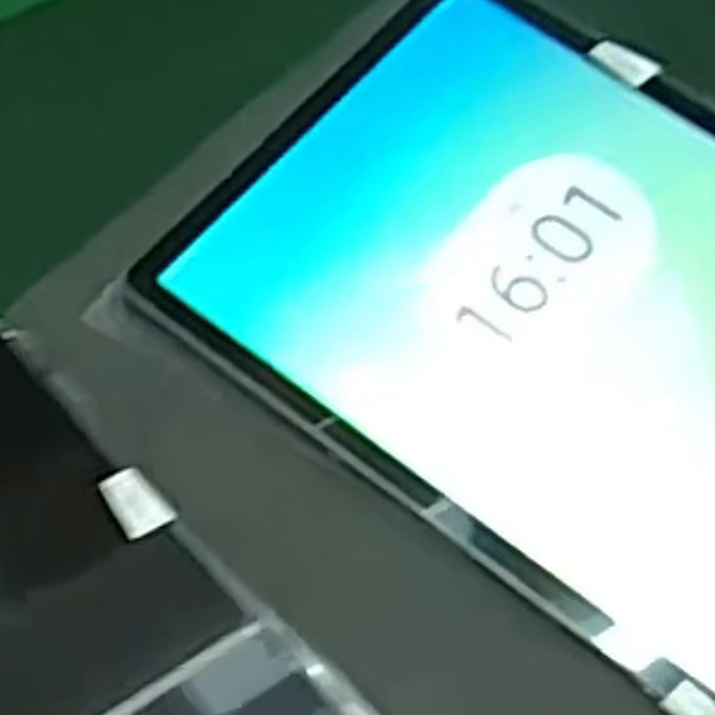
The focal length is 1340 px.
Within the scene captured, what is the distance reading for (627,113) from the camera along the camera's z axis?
436 millimetres

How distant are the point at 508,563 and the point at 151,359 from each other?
0.121m

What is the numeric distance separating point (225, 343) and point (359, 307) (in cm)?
4.2

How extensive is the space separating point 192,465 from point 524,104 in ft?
0.518

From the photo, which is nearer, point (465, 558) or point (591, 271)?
point (465, 558)

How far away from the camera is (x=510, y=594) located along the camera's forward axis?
363mm

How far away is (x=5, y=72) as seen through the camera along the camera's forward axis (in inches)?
22.98

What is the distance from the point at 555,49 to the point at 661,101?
38 millimetres

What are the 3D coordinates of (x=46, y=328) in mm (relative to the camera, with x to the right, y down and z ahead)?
(-94, -8, 415)

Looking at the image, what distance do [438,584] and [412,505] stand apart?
2.4 cm

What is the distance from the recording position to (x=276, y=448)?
15.24 inches

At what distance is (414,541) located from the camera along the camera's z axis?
0.374 m

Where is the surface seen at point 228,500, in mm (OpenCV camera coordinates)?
(-37, 42, 386)

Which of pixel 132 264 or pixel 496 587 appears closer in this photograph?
pixel 496 587

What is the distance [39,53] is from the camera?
1.942 feet

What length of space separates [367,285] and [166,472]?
8.4cm

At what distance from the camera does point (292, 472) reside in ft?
1.263

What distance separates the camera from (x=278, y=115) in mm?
452

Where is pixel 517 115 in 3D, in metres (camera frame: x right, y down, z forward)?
(0.051, -0.076, 0.433)

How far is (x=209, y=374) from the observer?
0.395 metres

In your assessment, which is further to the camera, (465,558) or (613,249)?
(613,249)
